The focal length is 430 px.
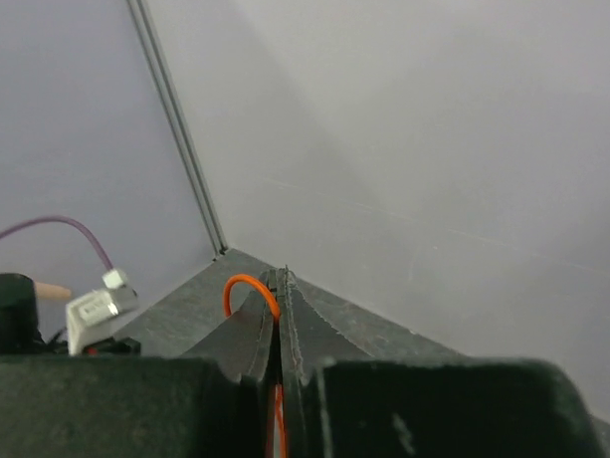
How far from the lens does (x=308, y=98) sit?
0.673 m

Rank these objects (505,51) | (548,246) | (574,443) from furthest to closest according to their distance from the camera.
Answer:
(548,246) → (505,51) → (574,443)

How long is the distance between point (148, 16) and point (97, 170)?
33.0 cm

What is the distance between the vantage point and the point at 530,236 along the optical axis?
54.1cm

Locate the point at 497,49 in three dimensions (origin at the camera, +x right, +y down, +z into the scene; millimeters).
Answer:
(201, -189, 460)

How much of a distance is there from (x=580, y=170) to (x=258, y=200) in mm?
602

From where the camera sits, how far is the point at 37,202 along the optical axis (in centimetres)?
79.2

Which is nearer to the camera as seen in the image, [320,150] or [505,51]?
[505,51]

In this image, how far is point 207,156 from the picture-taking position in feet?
3.192

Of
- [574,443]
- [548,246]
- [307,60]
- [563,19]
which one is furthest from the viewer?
[307,60]

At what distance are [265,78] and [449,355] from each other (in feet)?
1.824

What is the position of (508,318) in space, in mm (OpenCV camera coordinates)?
(289, 127, 629)

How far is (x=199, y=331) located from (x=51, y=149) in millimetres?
455

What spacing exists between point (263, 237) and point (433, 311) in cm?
41.9

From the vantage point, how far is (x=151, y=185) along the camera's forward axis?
0.960 meters

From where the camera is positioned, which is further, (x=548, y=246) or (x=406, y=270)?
(x=406, y=270)

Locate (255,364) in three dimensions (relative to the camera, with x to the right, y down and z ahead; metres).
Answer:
(-0.008, 0.023, 0.072)

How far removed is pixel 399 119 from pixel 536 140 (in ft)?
0.560

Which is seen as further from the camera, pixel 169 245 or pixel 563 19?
pixel 169 245

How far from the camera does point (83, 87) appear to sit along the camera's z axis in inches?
31.51

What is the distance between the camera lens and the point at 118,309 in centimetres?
39.2

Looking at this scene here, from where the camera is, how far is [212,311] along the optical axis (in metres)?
0.914

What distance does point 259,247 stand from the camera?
3.361ft
